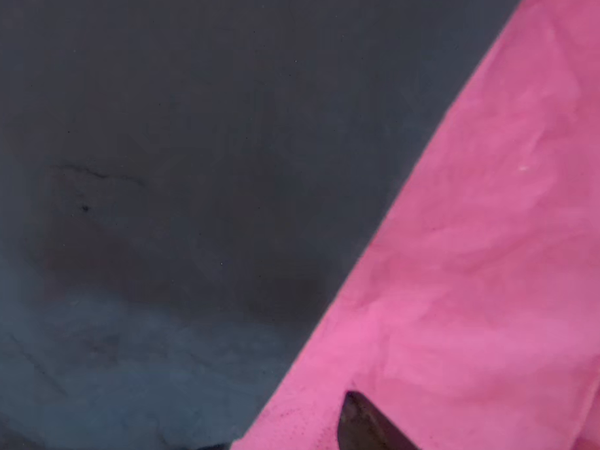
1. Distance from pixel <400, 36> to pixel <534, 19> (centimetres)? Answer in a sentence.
The vector from pixel <534, 19> to pixel <400, 36> has a length of 2.5 cm.
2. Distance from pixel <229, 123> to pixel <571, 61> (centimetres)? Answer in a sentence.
The vector from pixel <571, 61> to pixel <229, 123> has a length of 6.8 cm.
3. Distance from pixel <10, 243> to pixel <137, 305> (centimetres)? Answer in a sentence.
The vector from pixel <137, 305> to pixel <10, 243> has a length of 3.7 cm.
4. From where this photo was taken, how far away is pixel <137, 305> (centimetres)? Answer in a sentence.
Looking through the camera, pixel <137, 305> is about 10.8 cm away.
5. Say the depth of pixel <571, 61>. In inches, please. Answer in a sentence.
The range from the camera to pixel <571, 61> is 4.1 in.
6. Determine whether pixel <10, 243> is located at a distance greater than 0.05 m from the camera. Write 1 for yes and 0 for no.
1
